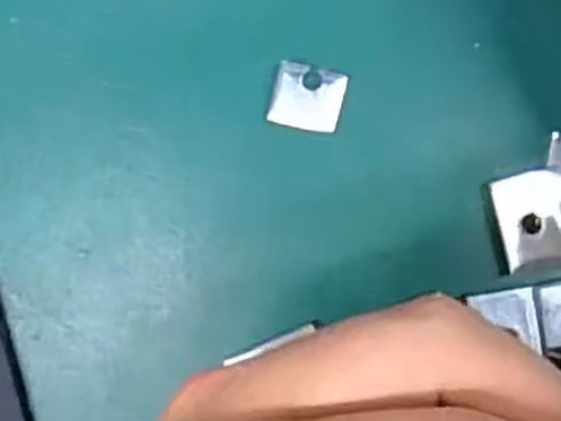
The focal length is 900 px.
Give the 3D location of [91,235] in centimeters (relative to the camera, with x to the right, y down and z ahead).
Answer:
(-5.5, 0.7, 26.5)

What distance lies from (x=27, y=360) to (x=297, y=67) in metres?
0.115

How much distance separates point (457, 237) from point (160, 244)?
87mm

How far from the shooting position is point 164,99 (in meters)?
0.264

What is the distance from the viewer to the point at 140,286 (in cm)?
26.5

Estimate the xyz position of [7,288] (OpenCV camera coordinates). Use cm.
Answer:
(-7.9, 2.3, 26.5)

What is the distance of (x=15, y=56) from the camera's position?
261 millimetres

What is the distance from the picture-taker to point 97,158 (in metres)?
0.265

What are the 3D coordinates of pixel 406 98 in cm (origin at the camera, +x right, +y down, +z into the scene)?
(3.7, -3.3, 26.3)

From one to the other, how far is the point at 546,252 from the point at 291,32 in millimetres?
97

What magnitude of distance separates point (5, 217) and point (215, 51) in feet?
0.254

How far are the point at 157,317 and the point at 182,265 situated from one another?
17 millimetres

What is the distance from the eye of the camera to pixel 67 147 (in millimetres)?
264

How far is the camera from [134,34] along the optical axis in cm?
26.2

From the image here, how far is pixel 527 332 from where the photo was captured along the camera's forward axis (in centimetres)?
25.7

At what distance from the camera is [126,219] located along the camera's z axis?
26.5cm

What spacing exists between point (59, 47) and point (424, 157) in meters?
0.110

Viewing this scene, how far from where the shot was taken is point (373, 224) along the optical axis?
0.262 meters
